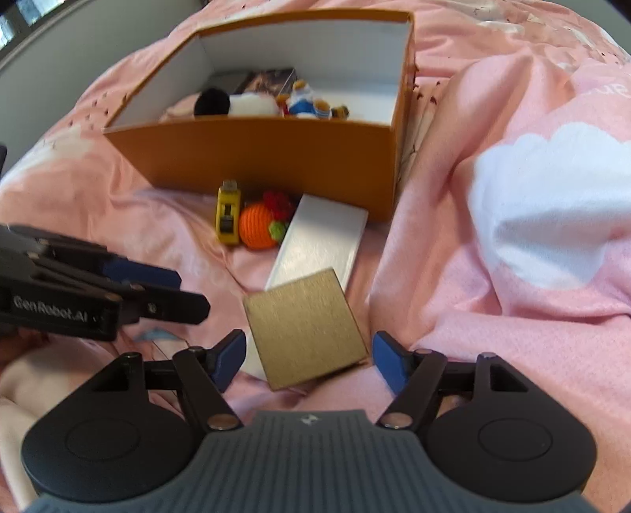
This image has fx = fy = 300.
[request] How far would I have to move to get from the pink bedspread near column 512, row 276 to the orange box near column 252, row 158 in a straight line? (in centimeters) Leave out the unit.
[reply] 20.3
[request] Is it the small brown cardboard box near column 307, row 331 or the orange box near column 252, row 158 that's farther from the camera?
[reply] orange box
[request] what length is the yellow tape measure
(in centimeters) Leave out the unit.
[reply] 5.9
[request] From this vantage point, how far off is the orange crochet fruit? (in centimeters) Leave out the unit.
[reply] 24.6
